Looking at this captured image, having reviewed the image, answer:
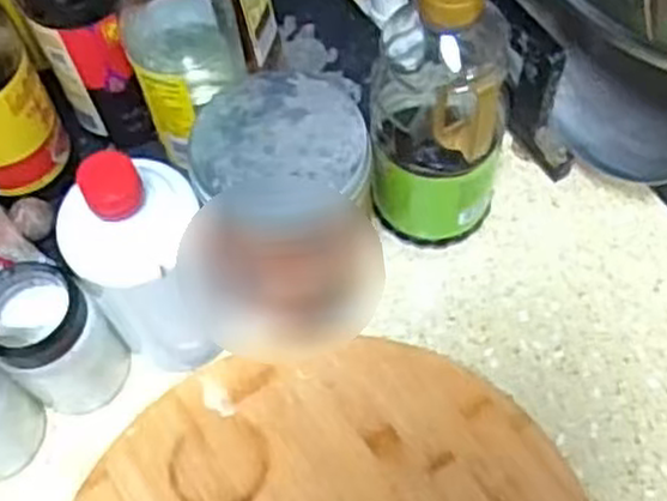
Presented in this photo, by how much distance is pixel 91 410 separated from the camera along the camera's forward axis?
593 mm

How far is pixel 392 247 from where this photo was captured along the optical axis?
0.626m

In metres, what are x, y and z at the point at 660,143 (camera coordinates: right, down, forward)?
(0.231, -0.076, 0.619)

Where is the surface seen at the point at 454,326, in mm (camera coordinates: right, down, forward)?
(82, 51, 597)

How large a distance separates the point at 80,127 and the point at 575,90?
0.356 meters

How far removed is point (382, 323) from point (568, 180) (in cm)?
17.6

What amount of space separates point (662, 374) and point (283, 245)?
0.266 meters

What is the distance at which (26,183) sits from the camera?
0.601 metres

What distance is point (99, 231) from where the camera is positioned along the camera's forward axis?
18.92 inches

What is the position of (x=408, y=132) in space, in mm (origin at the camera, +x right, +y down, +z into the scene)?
(44, -68, 512)

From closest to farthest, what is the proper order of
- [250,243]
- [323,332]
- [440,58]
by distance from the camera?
[440,58]
[250,243]
[323,332]

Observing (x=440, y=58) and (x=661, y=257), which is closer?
(x=440, y=58)

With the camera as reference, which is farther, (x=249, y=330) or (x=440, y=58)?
(x=249, y=330)

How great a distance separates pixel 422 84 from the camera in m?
0.482

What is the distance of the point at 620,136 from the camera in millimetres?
630

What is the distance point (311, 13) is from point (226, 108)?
22.9 centimetres

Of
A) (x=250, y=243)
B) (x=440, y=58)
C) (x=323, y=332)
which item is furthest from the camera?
(x=323, y=332)

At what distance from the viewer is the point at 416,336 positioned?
596mm

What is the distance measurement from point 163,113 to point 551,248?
0.278m

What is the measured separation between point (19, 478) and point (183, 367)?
12.1cm

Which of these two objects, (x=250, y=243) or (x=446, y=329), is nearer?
(x=250, y=243)

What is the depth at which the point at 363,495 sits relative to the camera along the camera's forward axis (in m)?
0.534

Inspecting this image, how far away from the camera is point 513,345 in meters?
0.591
